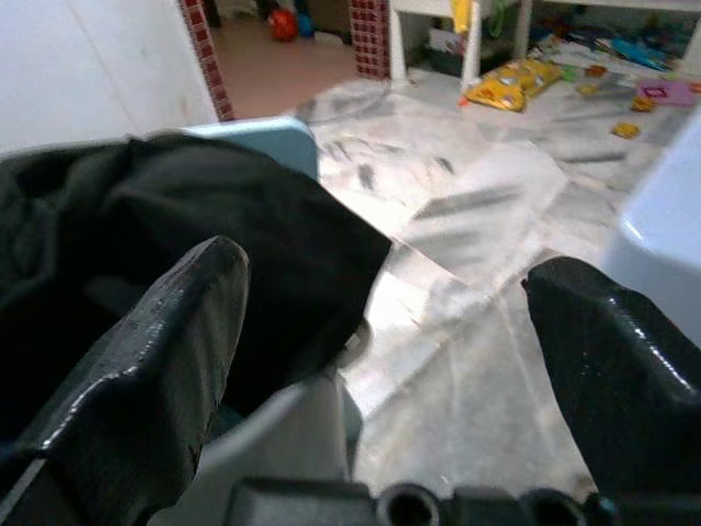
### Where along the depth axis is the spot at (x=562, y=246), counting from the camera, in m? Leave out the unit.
1.184

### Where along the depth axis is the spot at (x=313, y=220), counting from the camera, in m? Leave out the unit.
0.375

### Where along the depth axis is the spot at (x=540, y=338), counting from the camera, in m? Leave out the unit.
0.097

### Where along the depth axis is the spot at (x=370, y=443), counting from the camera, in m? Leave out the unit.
0.871

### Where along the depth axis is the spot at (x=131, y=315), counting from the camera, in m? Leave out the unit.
0.068

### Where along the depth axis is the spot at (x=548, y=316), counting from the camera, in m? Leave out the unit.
0.092

